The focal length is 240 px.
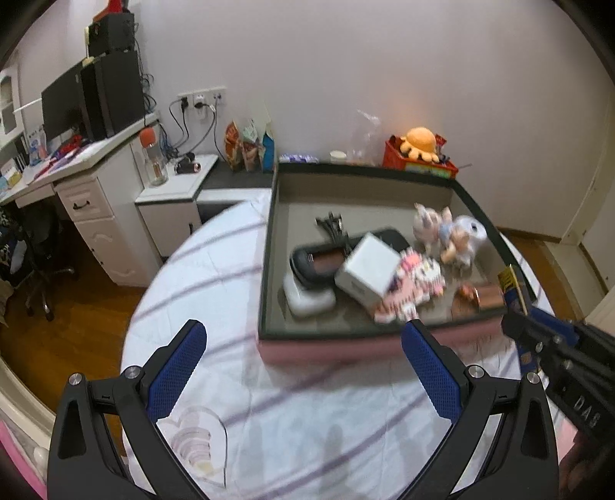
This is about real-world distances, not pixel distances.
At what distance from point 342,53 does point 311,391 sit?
1.13 metres

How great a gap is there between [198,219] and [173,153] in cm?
46.3

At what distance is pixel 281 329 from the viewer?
197mm

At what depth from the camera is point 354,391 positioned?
6.37 inches

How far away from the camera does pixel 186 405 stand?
0.14 metres

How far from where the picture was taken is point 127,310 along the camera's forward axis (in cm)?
92.8

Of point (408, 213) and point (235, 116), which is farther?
point (235, 116)

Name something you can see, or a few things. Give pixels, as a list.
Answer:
- monitor (77, 99)

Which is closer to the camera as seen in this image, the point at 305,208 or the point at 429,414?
the point at 429,414

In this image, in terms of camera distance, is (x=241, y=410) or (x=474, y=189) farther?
(x=474, y=189)

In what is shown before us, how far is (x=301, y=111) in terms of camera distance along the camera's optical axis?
3.079 feet

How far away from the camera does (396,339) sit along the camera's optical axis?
5.96 inches

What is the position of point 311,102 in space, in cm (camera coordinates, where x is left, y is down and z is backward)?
(-4.3, -67.3, -90.9)

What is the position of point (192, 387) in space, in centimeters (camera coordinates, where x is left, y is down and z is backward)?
(8.8, 10.7, -15.3)

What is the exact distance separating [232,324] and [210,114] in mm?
1077

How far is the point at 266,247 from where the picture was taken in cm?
19.1

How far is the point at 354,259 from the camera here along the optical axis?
0.600ft

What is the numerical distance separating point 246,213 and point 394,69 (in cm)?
101.8
